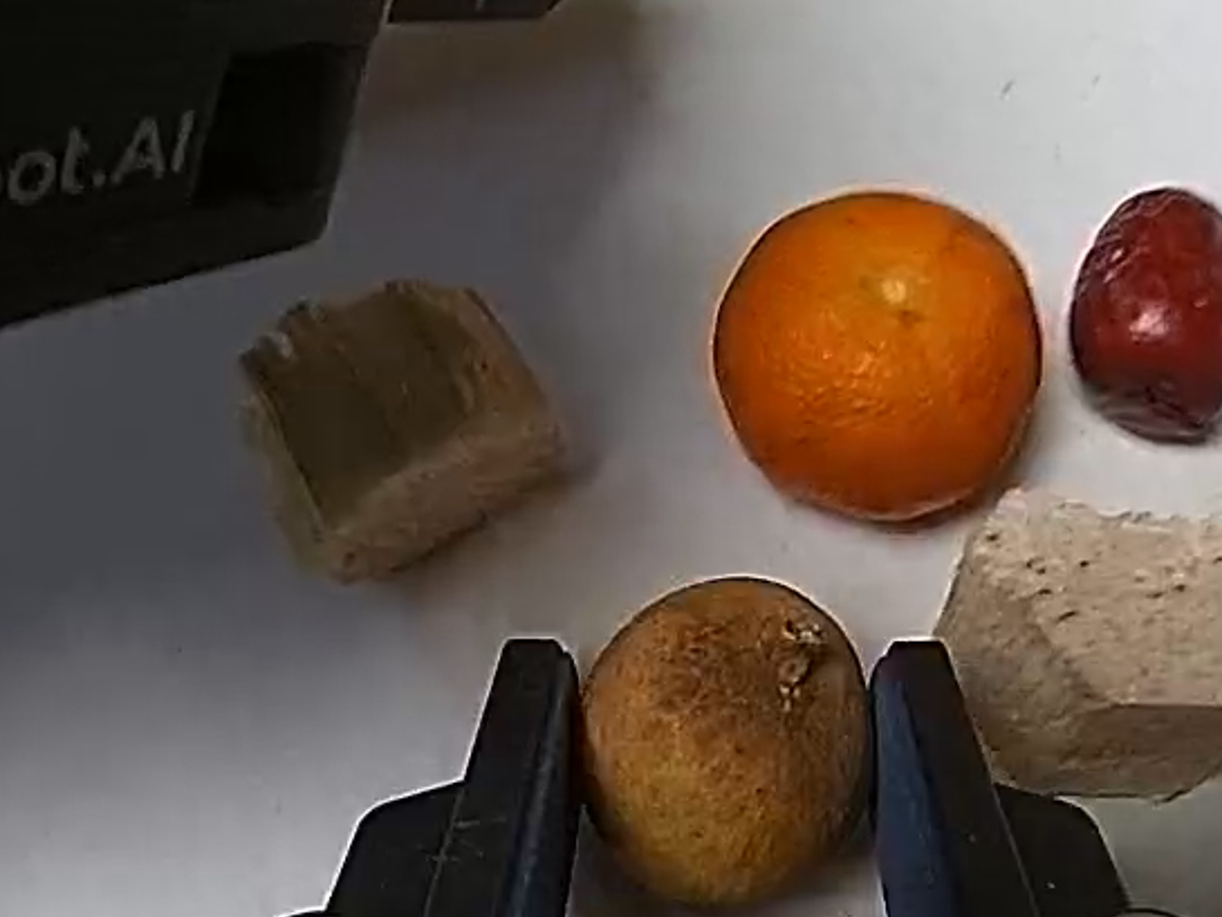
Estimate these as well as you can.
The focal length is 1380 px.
Suppose the small dark red fruit at (1164,267) gets flicked horizontally so it leaves the picture as soon as possible. Does it go left or right?
Answer: Right.
Which of the small dark red fruit at (1164,267) or the small tan round fruit at (729,723) leaves more empty space between itself and the bottom of the image?
Answer: The small dark red fruit.
Suppose someone mistakenly exchanged the positions of the big orange at (880,348) and the small dark red fruit at (1164,267). Would the big orange at (880,348) end up on the left or right of the small dark red fruit at (1164,267) from this camera's view?
Answer: Right.
Looking from the bottom of the picture upward, is the small tan round fruit at (729,723) seen later than the small dark red fruit at (1164,267)?
Answer: No.
